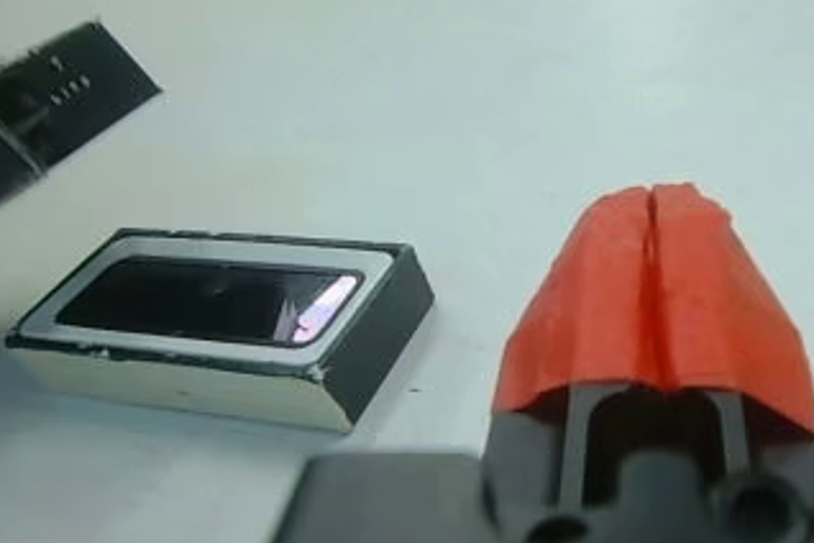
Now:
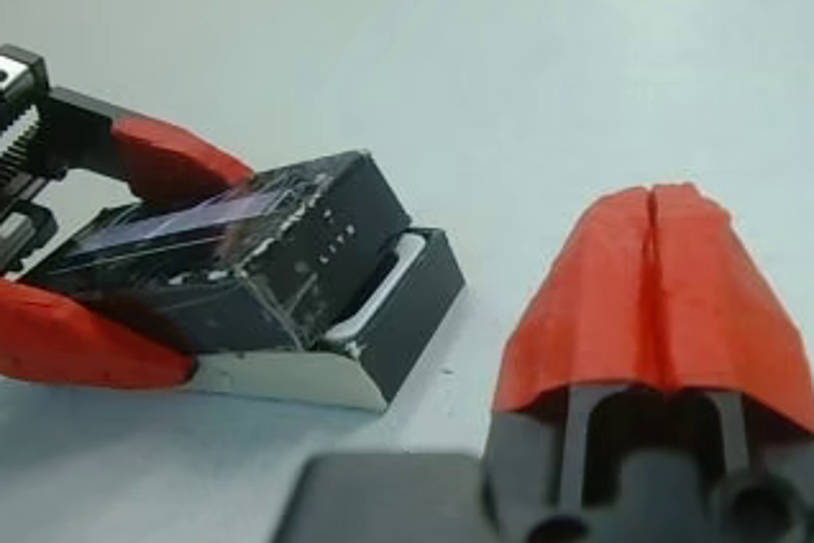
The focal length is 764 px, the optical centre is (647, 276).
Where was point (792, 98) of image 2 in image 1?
[768, 115]
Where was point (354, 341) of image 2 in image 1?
[317, 365]
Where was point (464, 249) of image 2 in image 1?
[433, 267]
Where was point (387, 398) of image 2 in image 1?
[352, 419]
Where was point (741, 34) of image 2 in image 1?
[719, 50]
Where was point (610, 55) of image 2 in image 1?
[589, 68]
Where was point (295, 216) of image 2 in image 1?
moved
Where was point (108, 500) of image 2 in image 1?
[67, 517]
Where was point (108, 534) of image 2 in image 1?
out of view
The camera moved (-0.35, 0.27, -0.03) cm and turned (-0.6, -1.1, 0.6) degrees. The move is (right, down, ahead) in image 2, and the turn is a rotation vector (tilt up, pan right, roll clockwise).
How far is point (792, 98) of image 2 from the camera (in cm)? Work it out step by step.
In image 1: (768, 115)
Lens distortion: small
Without the rotation = (768, 115) rotated by (0.6, 1.1, -0.6) degrees = (782, 105)
Parallax in x = 782 - 792 = -10 px
Pixels from centre = 782 - 647 = 135 px
Depth = (focal length * move right - pixels from centre * move ahead) / parallax = (764 * (-0.35) - 135 * (-0.03)) / (-10) = (-267.4 - (-4.05)) / (-10) = -263.35 / (-10) = 26.3 cm
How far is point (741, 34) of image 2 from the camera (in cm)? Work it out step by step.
In image 1: (719, 50)
Lens distortion: small
Without the rotation = (719, 50) rotated by (0.6, 1.1, -0.6) degrees = (732, 40)
Parallax in x = 732 - 741 = -9 px, too small to triangulate
Depth ≈ 31.1 cm
